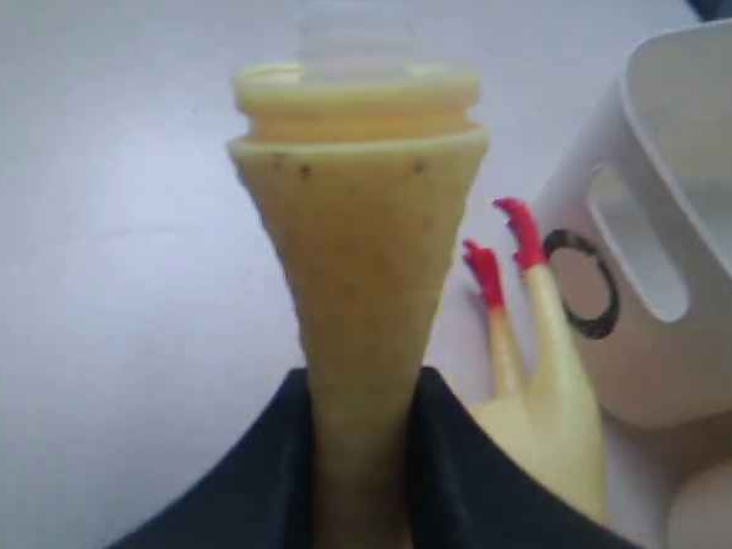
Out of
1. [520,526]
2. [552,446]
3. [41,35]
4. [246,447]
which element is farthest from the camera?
[41,35]

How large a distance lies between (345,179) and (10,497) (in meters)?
0.29

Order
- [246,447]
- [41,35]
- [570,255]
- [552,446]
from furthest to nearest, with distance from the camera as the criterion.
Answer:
[41,35] > [570,255] > [552,446] > [246,447]

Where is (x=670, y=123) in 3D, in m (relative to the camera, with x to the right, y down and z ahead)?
(0.194, -0.097, 0.390)

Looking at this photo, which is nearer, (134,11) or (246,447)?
(246,447)

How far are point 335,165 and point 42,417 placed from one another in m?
0.29

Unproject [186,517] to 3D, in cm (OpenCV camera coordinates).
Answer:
(-2.0, 2.7, 7.1)

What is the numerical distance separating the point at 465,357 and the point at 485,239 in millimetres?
85

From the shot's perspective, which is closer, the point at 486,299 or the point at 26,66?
the point at 486,299

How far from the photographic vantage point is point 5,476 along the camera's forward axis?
0.29m

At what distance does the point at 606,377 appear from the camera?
0.35 metres

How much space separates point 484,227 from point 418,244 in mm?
332

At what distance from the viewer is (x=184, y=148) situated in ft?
1.28

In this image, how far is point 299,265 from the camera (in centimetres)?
8.6

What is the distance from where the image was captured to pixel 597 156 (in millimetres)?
303

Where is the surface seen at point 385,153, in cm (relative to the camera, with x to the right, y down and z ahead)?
(0.2, -1.5, 7.5)

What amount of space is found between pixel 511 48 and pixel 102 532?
1.423ft

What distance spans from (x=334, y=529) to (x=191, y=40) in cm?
40.8

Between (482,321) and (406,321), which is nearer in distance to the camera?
(406,321)

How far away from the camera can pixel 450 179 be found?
8.0 centimetres

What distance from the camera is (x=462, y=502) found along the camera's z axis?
0.07 m

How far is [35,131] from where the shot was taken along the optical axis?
14.81 inches

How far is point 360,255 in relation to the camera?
8.2cm
